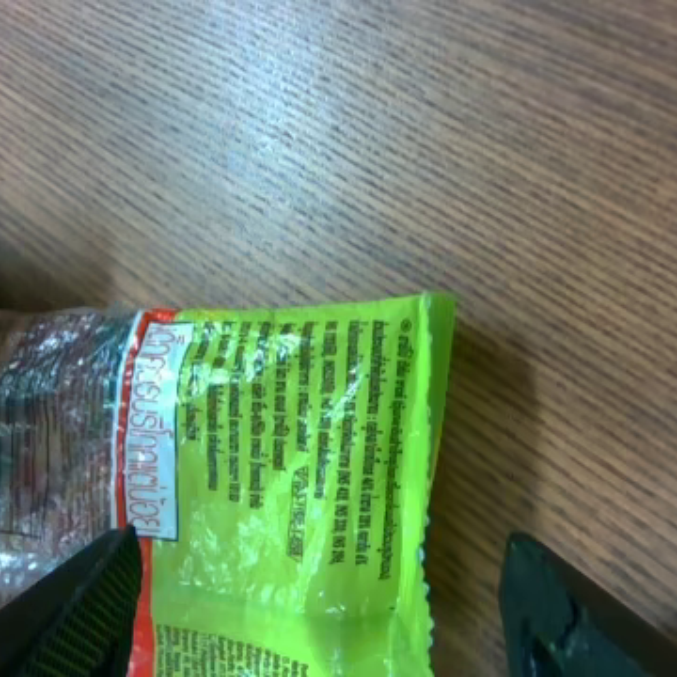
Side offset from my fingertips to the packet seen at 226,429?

19 millimetres to the left

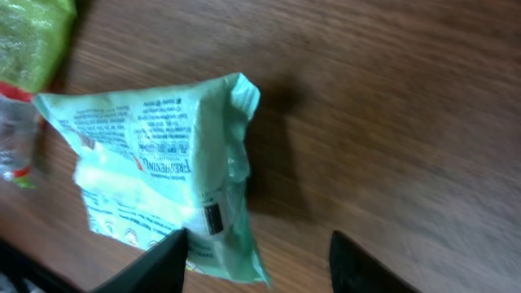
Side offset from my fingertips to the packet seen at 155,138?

31 millimetres to the left

